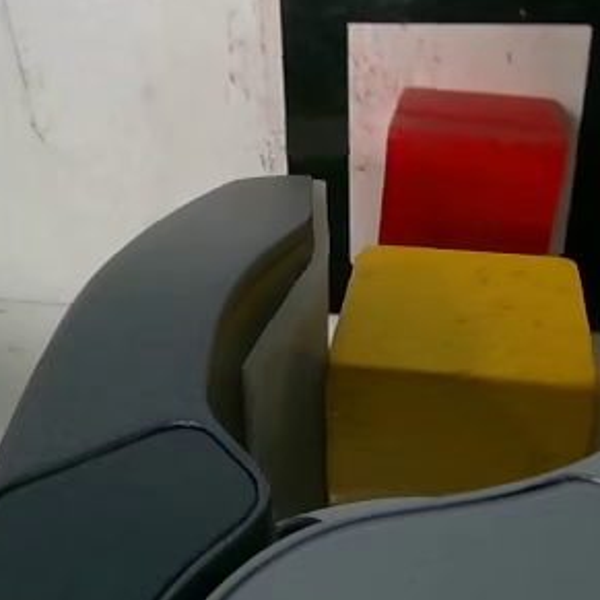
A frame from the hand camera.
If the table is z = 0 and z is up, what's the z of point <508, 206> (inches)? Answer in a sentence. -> It's 1.5 inches up.
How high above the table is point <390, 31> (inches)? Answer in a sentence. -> Its height is 0.0 inches.
